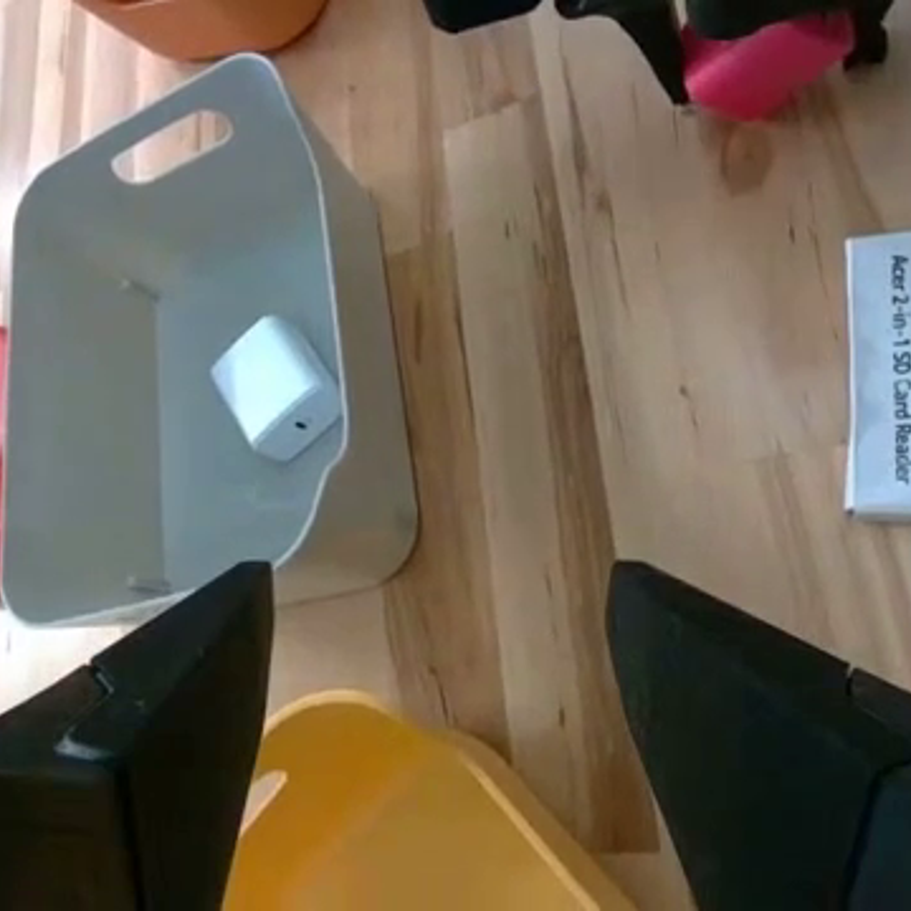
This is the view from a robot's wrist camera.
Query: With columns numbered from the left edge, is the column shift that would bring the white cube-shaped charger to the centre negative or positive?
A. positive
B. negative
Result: A
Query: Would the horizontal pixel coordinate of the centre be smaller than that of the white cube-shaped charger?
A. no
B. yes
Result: A
